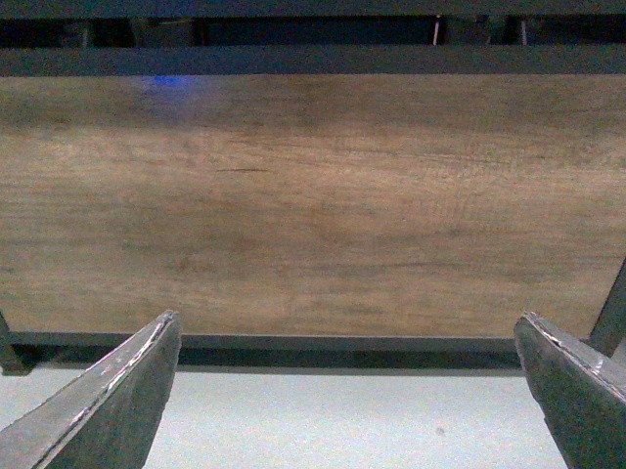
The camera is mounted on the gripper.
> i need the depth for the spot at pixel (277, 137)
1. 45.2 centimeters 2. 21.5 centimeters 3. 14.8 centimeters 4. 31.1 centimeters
1
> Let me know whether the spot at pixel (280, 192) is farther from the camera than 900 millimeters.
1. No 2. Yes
1
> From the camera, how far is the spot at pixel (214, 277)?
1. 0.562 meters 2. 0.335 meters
1
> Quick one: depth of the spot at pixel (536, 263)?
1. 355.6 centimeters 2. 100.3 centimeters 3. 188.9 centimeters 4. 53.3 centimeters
4
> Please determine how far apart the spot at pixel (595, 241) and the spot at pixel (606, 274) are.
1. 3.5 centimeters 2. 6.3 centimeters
2
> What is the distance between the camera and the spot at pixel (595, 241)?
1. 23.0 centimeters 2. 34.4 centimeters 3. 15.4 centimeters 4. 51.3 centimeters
4
